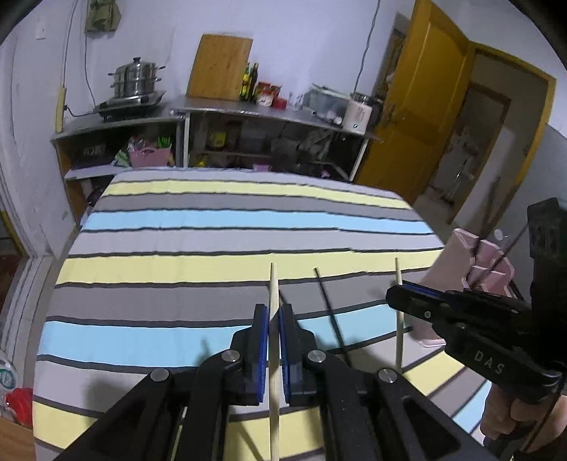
**What's the extra depth of the spot at (380, 162) beyond the spot at (411, 294)? Tell me briefly.**
Looks like 135.8 cm.

**Tell me the distance between the spot at (380, 162) and the spot at (452, 191). Tell me briefly.**
Straight line: 265.1 cm.

**Am I right that the spot at (407, 286) is closer to the camera than the spot at (452, 191), or not? True or false?**
True.

